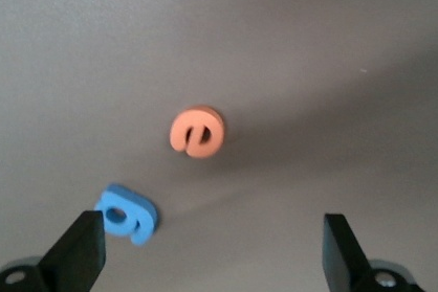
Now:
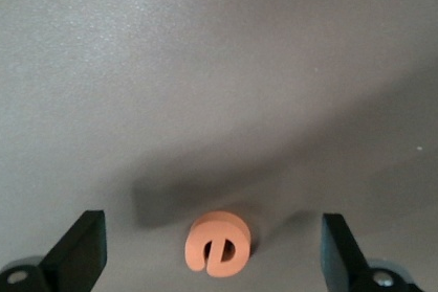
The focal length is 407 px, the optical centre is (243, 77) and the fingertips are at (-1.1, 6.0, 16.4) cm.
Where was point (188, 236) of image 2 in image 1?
[173, 122]
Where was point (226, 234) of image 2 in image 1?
[205, 122]
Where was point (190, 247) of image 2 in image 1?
[174, 130]
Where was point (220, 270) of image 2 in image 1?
[198, 152]
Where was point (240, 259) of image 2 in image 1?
[215, 143]
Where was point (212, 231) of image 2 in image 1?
[193, 119]
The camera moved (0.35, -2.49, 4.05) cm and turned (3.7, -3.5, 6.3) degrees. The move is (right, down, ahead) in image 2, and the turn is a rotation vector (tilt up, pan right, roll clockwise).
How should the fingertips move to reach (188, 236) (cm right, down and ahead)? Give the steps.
Same point in image 1: (173, 122)
Lens distortion: small
Without the rotation = (173, 122) rotated by (-3.7, 3.5, -6.3) degrees = (205, 154)
Shift in y = 154 - 236 = -82 px
Pixels from centre = 154 - 77 = 77 px
Depth = (focal length * move down - pixels from centre * move ahead) / shift = (407 * (-2.49) - 77 * 4.05) / (-82) = (-1013.43 - 311.85) / (-82) = -1325.28 / (-82) = 16.2 cm
Right of the camera = (x - centre x) * depth / focal length = (188 - 243) * 16.2 / 407 = -2.2 cm
Down from the camera = (y - centre y) * depth / focal length = (236 - 77) * 16.2 / 407 = 6.3 cm
From the fingertips = (right, down, depth) - fingertips = (-2.2, 6.3, 16.2) - (-1.1, 6.0, 16.4) = (-1.1, 0.3, -0.2) cm
Between the fingers? yes
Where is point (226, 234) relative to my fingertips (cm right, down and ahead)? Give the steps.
Same point in image 1: (205, 122)
Lens distortion: small
Without the rotation = (205, 122) rotated by (-3.7, 3.5, -6.3) degrees = (236, 151)
Shift in y = 151 - 234 = -83 px
Pixels from centre = 151 - 77 = 74 px
Depth = (focal length * move down - pixels from centre * move ahead) / shift = (407 * (-2.49) - 74 * 4.05) / (-83) = (-1013.43 - 299.7) / (-83) = -1313.13 / (-83) = 15.8 cm
Right of the camera = (x - centre x) * depth / focal length = (226 - 243) * 15.8 / 407 = -0.7 cm
Down from the camera = (y - centre y) * depth / focal length = (234 - 77) * 15.8 / 407 = 6.1 cm
From the fingertips = (right, down, depth) - fingertips = (-0.7, 6.1, 15.8) - (-1.1, 6.0, 16.4) = (0.4, 0.1, -0.6) cm
Between the fingers? yes
